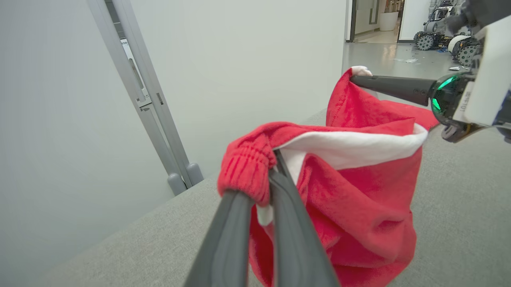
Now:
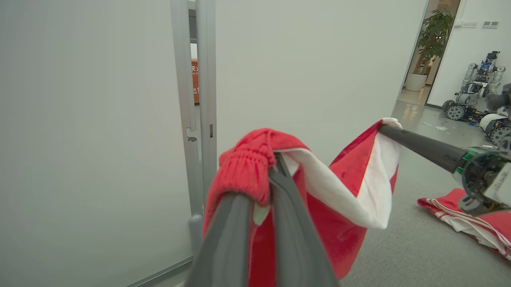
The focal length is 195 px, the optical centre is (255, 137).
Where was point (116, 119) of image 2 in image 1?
[72, 103]
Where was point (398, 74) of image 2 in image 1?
[336, 13]
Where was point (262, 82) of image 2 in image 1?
[193, 46]
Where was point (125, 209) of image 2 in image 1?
[106, 176]
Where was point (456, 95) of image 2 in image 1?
[424, 25]
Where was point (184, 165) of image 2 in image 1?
[145, 132]
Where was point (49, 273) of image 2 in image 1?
[60, 239]
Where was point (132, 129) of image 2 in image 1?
[88, 108]
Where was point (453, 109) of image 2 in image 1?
[422, 40]
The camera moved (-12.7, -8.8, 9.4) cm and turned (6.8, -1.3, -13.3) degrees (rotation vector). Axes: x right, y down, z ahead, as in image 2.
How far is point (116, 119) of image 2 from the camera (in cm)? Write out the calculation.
Match in image 1: (72, 103)
Lens distortion: too large to triangulate
Depth ≈ 36.1 cm
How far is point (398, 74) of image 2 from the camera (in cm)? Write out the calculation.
Match in image 1: (336, 13)
Lens distortion: small
Corrected for the turn = (336, 13) rotated by (-6.8, 1.3, 13.3) degrees = (359, 63)
Parallax in x = 359 − 398 = -39 px
Pixels from centre = 359 − 255 = 104 px
Depth = (focal length × move right − pixels from centre × move ahead) / parallax = (195 × (-12.7) − 104 × 9.4) / (-39) = (-2476.5 − 977.6) / (-39) = -3454.1 / (-39) = 88.6 cm
